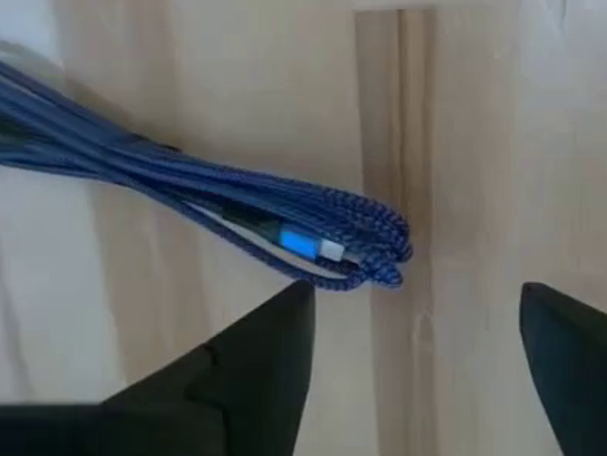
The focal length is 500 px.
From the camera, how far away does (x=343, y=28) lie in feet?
0.436

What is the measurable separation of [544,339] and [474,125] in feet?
0.208

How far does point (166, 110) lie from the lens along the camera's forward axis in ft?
0.508

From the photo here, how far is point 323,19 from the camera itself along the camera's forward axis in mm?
134

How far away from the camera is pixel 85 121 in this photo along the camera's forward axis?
153 millimetres

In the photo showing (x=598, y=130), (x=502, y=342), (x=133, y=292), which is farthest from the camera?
(x=133, y=292)

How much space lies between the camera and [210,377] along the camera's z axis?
6.7 cm

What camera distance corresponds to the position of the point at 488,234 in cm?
13.5

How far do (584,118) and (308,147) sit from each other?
0.075m

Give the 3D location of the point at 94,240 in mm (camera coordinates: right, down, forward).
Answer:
(-68, 4, 175)

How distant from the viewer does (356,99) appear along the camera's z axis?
137 mm

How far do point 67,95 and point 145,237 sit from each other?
0.050 metres

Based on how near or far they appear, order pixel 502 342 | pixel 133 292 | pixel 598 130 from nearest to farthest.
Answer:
pixel 598 130 → pixel 502 342 → pixel 133 292

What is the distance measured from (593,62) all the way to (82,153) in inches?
5.59

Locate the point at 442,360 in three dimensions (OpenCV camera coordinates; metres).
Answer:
(0.043, 0.041, 0.149)

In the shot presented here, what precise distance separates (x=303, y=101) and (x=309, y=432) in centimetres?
10.8

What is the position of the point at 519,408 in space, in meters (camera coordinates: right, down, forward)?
(0.066, 0.055, 0.146)

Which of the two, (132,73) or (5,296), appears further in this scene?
(5,296)

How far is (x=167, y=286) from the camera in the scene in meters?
0.171

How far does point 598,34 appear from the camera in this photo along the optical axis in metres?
0.114

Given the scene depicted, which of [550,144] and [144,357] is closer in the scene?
[550,144]

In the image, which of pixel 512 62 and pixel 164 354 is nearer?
pixel 512 62
